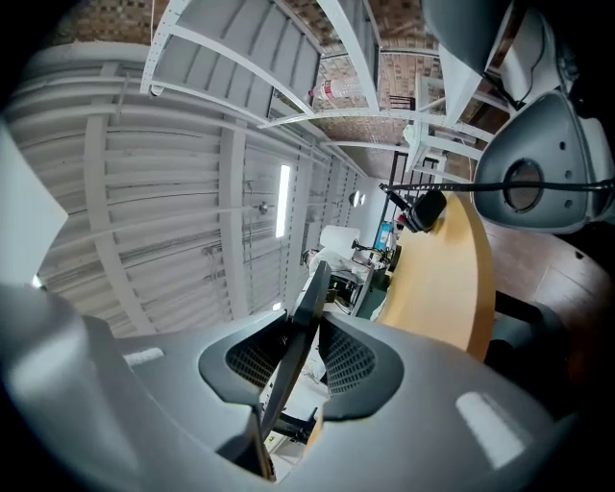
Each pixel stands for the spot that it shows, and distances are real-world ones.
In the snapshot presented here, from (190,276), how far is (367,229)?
5159 millimetres

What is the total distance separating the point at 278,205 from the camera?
2272 mm

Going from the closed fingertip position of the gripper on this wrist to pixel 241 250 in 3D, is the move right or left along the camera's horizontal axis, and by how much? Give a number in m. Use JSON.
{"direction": "left", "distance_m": 1.089}

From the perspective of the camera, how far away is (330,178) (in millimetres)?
4360

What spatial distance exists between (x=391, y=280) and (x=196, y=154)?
2449 millimetres

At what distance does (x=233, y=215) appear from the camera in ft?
6.336

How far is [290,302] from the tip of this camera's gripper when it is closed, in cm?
513.6

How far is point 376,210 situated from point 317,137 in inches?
122.68

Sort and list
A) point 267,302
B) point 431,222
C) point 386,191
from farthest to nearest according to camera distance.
1. point 267,302
2. point 386,191
3. point 431,222

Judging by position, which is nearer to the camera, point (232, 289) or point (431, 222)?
point (431, 222)

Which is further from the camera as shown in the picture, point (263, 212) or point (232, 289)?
point (232, 289)

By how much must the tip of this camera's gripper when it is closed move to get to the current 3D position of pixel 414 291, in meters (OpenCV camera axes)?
(0.233, 0.046, 0.154)

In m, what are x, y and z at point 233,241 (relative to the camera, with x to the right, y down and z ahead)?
(-1.144, -0.050, 2.077)

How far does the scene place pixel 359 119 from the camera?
1719 millimetres

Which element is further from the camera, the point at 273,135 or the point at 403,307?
the point at 273,135

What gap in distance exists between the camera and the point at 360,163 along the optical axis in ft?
13.231

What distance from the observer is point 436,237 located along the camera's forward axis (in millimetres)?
229

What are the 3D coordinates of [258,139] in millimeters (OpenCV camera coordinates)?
(-859, -1812, 2111)

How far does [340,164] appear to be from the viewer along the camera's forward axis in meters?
4.127

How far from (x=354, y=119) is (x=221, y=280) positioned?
3.551 m

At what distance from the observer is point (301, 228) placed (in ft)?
12.608

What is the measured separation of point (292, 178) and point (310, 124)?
126.2 centimetres

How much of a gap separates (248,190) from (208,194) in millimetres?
728

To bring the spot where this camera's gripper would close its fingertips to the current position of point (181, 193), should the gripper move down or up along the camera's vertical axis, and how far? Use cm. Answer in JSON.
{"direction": "up", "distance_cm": 72.7}

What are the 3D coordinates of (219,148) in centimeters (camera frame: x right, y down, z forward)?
(-127.1, -139.0, 167.5)

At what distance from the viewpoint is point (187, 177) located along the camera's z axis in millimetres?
1488

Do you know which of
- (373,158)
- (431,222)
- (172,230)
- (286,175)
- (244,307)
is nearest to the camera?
(431,222)
